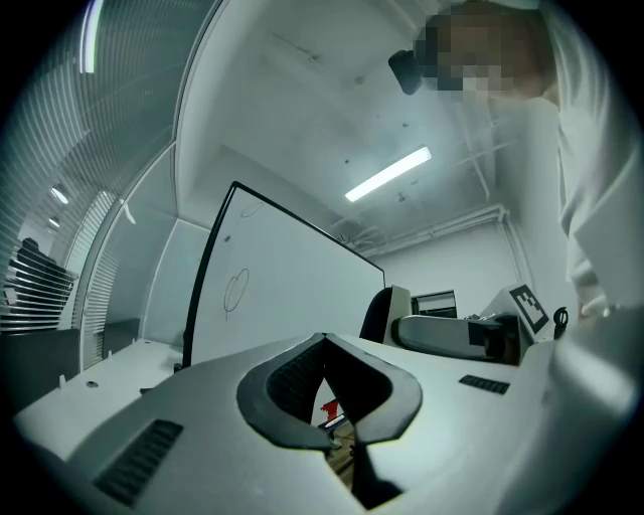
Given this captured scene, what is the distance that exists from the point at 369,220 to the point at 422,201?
1.09 metres

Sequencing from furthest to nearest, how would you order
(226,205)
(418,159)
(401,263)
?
1. (401,263)
2. (418,159)
3. (226,205)

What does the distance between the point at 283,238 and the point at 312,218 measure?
278.7cm

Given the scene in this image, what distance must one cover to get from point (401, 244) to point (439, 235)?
2.465 feet

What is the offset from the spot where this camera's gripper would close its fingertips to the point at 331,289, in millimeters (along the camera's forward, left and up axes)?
(582, -35, -96)

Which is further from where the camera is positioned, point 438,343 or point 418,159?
point 418,159

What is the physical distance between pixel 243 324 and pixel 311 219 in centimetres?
302.0

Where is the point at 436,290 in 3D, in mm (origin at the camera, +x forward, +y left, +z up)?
(2412, -2124, -622)

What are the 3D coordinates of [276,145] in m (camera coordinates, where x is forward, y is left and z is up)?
(2.066, 0.739, 1.799)

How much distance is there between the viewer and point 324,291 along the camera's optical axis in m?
0.65

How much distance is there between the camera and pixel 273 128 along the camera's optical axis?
1.78m

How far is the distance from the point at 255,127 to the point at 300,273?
2.47 metres

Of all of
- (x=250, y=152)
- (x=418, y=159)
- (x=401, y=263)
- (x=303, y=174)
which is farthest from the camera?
(x=401, y=263)

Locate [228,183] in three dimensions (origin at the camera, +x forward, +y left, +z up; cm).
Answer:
(210.9, 151.9, 119.9)

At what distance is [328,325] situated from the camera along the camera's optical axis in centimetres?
62.0

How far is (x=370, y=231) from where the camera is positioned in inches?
127.81

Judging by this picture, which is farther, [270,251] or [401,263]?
[401,263]

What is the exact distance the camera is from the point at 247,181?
2322 millimetres

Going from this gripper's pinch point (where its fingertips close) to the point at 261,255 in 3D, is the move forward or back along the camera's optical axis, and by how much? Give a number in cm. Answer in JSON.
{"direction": "forward", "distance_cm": 36.5}

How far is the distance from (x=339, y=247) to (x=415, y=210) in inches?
97.81

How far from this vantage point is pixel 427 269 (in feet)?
8.63

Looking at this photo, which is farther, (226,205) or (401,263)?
(401,263)

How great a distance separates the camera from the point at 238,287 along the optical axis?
397 millimetres

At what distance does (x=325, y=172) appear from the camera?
2.56m

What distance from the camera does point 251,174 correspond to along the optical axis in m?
2.37

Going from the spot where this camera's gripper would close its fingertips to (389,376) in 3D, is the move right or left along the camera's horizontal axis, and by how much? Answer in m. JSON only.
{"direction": "right", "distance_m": 0.023}

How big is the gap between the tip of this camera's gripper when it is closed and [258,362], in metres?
0.06
